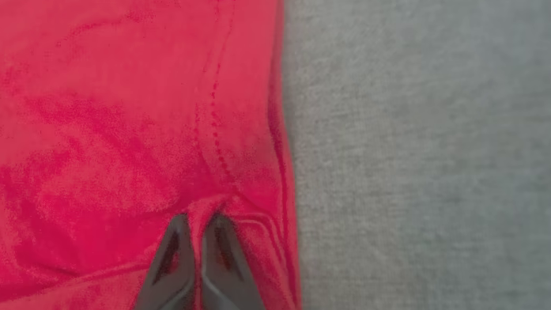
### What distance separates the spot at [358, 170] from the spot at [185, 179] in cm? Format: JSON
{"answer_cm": 4.2}

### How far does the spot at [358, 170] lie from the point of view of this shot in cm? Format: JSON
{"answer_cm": 9.4}

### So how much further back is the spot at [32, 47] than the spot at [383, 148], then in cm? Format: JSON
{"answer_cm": 2.6}

